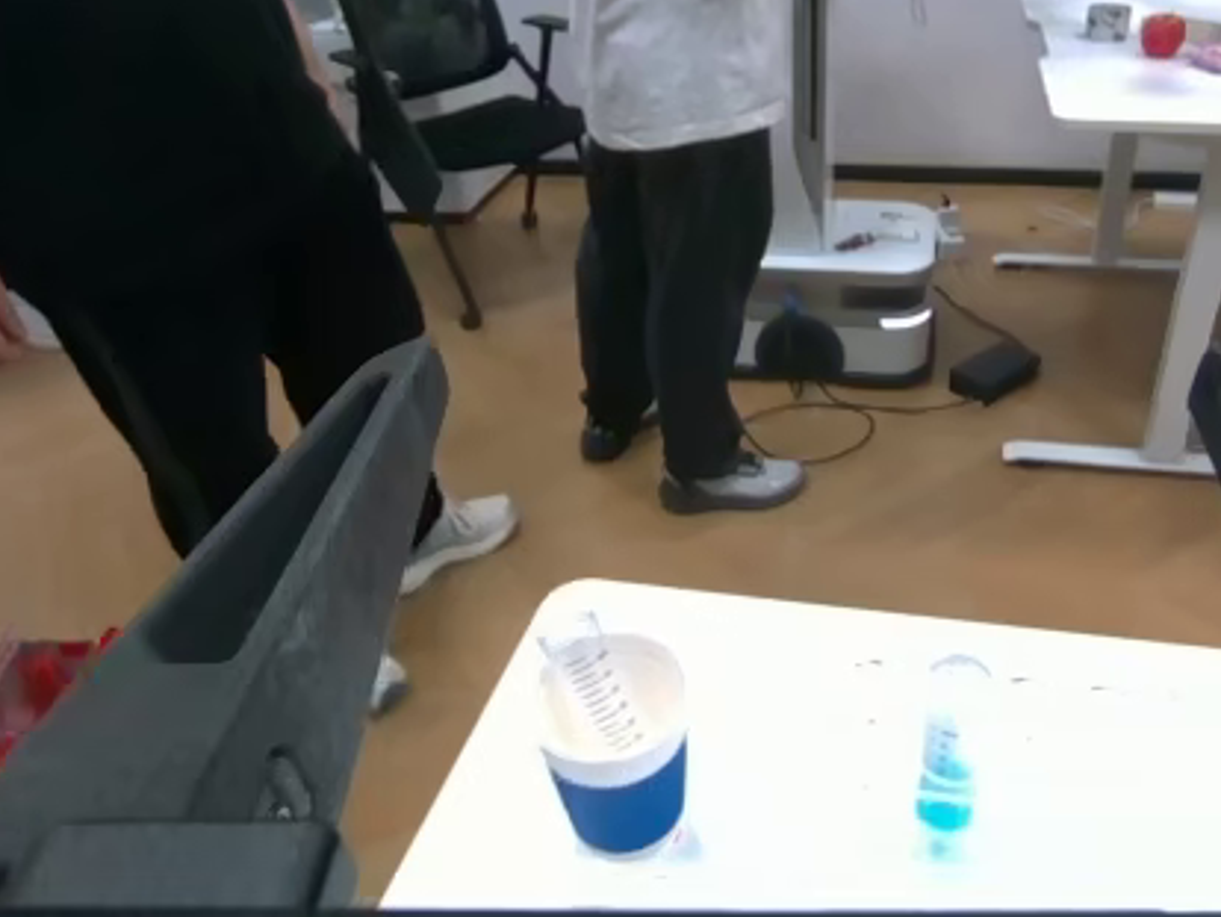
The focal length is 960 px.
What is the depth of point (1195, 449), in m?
1.906
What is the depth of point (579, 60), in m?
1.419
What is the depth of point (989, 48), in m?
3.065
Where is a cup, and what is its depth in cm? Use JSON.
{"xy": [620, 776], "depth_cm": 41.9}
